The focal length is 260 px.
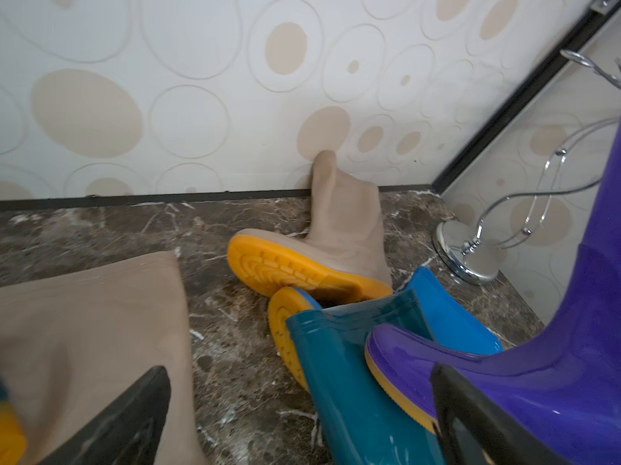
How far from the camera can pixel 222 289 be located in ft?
1.103

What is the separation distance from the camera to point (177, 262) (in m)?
0.313

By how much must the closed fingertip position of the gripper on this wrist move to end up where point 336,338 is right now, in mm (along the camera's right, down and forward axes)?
(26, 37, 135)

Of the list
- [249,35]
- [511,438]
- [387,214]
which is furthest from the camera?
[387,214]

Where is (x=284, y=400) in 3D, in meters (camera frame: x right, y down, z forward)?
(-0.029, 0.175, 0.289)

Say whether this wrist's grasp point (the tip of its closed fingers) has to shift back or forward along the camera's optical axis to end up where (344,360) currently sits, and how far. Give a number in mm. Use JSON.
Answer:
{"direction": "forward", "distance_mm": 126}

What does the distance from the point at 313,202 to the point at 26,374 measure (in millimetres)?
362

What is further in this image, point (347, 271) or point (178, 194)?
point (178, 194)

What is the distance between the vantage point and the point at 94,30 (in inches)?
9.66

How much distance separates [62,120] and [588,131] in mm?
846

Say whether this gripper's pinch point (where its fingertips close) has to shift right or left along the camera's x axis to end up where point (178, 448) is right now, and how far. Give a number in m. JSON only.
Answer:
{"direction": "left", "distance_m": 0.105}

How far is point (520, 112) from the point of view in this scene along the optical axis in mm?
595

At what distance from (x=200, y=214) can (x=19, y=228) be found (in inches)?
7.88

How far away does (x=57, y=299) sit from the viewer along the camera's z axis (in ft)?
0.792

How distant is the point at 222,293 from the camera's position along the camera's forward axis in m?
0.334

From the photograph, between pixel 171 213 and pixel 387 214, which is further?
pixel 387 214

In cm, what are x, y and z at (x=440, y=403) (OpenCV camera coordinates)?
(4.4, 5.5, 9.1)

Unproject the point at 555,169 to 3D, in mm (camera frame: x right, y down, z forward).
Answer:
(505, -122, 562)

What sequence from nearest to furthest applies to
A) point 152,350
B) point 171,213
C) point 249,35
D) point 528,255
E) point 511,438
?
1. point 511,438
2. point 152,350
3. point 249,35
4. point 171,213
5. point 528,255

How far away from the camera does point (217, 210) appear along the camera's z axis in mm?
406

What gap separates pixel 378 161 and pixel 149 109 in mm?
448

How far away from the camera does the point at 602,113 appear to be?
50.1cm

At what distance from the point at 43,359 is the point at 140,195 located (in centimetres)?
23.5

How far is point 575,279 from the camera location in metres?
0.182

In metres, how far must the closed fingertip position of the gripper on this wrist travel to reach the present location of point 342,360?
0.139

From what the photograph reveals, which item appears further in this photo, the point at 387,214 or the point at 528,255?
the point at 528,255

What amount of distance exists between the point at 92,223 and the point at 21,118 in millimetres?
123
